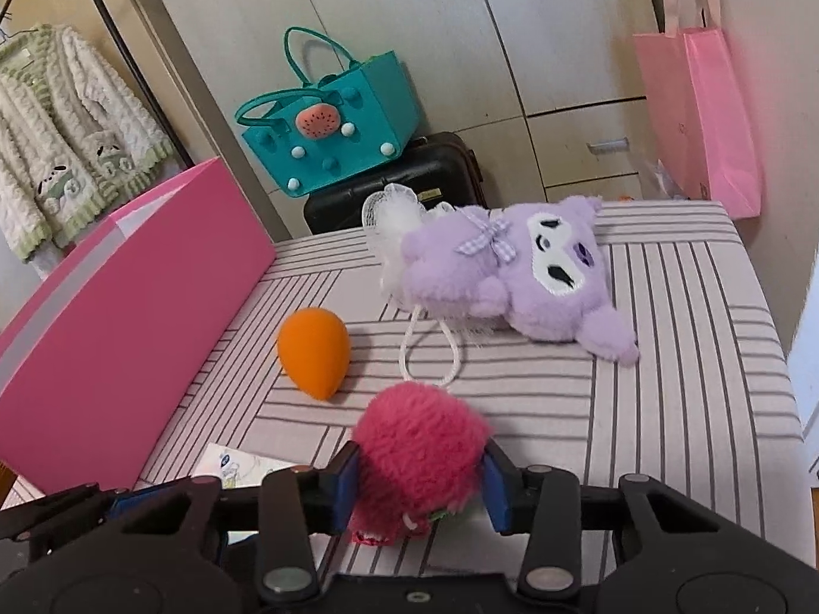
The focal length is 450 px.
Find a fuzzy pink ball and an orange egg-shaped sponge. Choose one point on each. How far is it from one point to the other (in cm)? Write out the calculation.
Fuzzy pink ball: pixel (420, 445), depth ≈ 13.1 cm
Orange egg-shaped sponge: pixel (314, 351), depth ≈ 22.3 cm
Difference across the image ≈ 6.0 cm
Depth difference = 22.3 − 13.1 = 9.2 cm
Total distance = √(difference across the image² + depth difference²) = √(6.0² + 9.2²) = 11.0 cm
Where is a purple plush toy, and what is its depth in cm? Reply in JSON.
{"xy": [518, 273], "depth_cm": 19.5}
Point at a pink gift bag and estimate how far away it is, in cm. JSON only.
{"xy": [697, 118], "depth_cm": 42.8}
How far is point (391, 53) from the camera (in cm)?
78.3
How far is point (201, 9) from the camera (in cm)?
73.8
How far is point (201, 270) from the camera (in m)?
0.307
